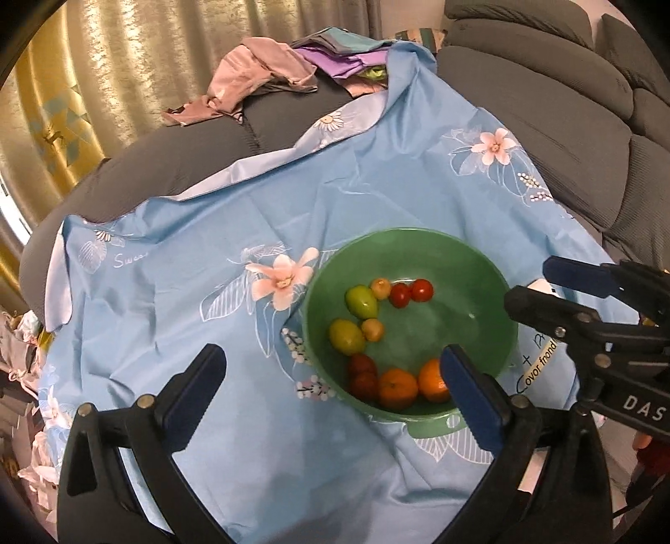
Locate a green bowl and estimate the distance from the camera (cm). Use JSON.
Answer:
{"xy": [419, 239], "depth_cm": 28.3}

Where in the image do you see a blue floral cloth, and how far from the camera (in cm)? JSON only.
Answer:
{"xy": [189, 272], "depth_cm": 38.2}

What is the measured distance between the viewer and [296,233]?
15.78 inches

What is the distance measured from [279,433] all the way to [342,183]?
417mm

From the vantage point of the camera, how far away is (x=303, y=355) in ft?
0.81

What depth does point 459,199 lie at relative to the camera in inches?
17.00

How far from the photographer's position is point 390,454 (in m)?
0.18

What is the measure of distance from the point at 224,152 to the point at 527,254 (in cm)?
62.5

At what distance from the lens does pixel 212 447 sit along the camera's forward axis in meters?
0.22

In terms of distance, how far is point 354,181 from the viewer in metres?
0.47

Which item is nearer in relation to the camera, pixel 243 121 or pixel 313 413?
pixel 313 413

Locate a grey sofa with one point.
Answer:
(565, 105)

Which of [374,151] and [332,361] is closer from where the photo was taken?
[332,361]

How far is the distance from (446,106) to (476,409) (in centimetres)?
69.6

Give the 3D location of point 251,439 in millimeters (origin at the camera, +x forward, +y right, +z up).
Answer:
(223, -90, -178)

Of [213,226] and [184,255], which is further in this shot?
[213,226]

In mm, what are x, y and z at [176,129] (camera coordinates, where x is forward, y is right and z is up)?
(429, -359, 326)

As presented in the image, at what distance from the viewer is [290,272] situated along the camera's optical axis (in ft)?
1.11

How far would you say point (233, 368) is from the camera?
0.28 metres

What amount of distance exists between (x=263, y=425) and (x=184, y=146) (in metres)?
0.54
